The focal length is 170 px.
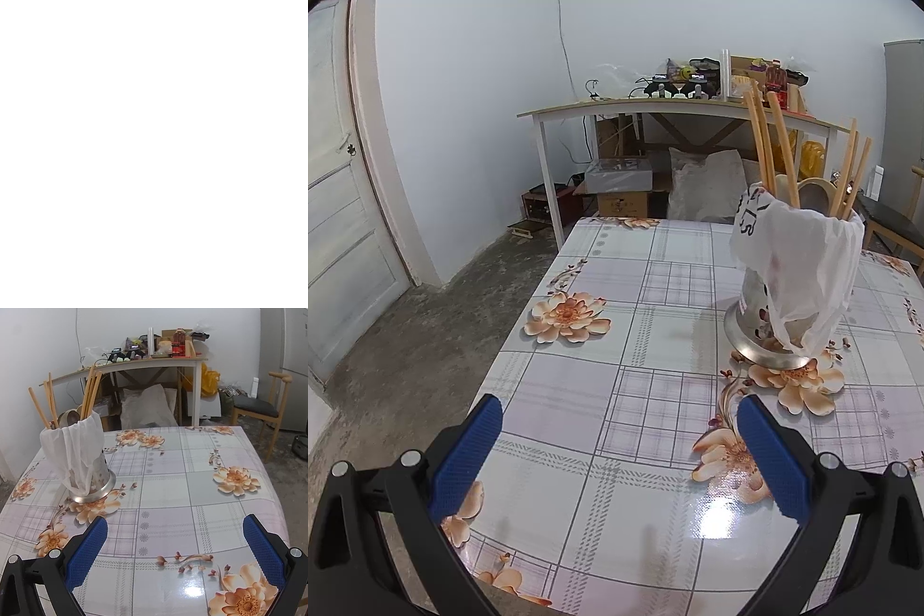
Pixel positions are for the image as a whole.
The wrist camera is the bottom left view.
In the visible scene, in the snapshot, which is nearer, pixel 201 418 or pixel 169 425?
pixel 169 425

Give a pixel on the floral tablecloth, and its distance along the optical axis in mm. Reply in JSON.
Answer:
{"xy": [166, 499], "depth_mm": 318}

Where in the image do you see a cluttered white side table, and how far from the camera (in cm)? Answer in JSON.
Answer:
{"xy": [150, 364], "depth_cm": 85.2}

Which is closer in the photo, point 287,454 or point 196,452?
point 196,452

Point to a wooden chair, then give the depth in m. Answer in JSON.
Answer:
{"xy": [262, 406], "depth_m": 0.993}

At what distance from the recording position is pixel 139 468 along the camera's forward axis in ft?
1.329

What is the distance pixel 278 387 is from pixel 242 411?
915 millimetres

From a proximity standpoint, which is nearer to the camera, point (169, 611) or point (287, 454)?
point (169, 611)

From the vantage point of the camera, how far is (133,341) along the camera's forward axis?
152.0 centimetres

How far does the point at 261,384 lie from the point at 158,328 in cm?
147.1

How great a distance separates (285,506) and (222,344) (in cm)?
195.6

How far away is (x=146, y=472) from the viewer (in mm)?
392

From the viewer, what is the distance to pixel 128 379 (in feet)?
5.835

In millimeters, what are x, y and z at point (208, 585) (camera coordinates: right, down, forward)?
(68, 166, 174)

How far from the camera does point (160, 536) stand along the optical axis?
0.828ft

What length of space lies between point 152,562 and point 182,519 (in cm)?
9.3

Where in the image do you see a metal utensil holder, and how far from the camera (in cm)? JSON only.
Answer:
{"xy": [101, 480], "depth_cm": 33.8}

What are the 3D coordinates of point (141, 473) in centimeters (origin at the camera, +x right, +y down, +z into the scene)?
(-2.9, 2.5, 39.3)

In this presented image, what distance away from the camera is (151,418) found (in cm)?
152.5

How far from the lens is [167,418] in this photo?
5.105 feet

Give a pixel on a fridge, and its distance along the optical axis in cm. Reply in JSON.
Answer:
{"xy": [292, 359], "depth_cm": 103.3}

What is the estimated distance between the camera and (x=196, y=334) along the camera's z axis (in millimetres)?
1442

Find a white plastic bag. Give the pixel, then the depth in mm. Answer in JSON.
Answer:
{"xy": [72, 450], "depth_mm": 257}
